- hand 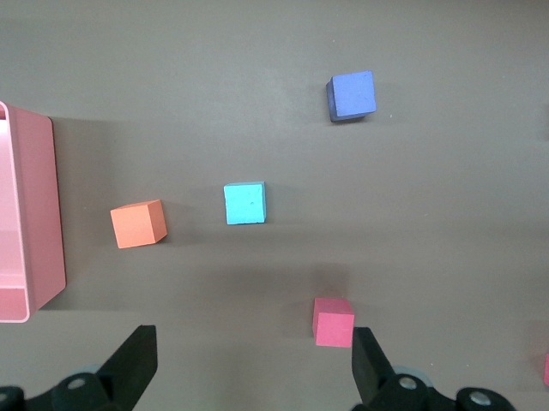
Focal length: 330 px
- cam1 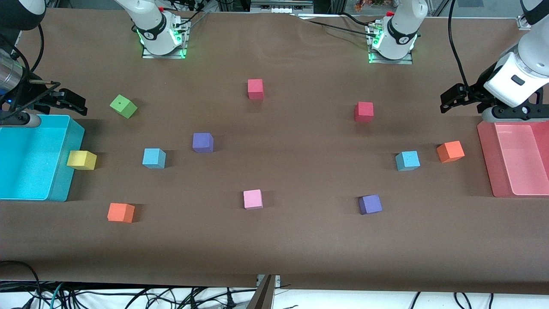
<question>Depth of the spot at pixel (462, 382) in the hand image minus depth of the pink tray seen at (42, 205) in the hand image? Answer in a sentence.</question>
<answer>The spot at pixel (462, 382) in the hand image sits deeper in the scene than the pink tray seen at (42, 205) in the hand image, by 10.5 centimeters.</answer>
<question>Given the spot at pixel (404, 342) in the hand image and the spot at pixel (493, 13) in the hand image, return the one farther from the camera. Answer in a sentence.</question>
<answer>In terms of distance to the camera, between the spot at pixel (404, 342) in the hand image and the spot at pixel (493, 13) in the hand image the larger belongs to the spot at pixel (404, 342) in the hand image.</answer>
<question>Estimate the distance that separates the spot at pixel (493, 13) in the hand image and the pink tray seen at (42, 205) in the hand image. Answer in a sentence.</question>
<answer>The straight-line distance between the spot at pixel (493, 13) in the hand image and the pink tray seen at (42, 205) in the hand image is 77.4 centimeters.</answer>
